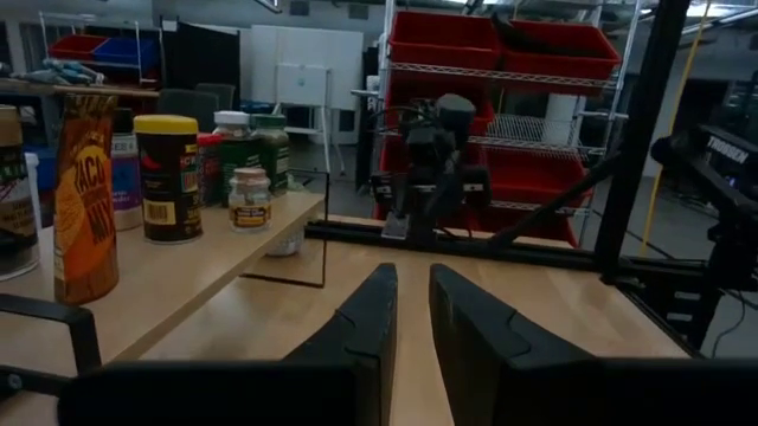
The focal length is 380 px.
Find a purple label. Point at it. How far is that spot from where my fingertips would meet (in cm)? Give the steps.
Where the fingertips would meet: pixel (417, 283), depth ≈ 11.0 cm
Purple label: pixel (127, 197), depth ≈ 34.8 cm
Forward = object depth − fingertip depth = 34.8 − 11.0 = 23.8 cm
Right of the fingertips ≈ -24.3 cm
Down from the fingertips ≈ -3.7 cm
Total distance = √(forward² + right² + down²) = √(23.8² + (-24.3)² + (-3.7)²) = 34.2 cm
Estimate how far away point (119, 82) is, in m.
4.49
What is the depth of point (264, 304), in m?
0.53
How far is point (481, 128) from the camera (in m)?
2.06
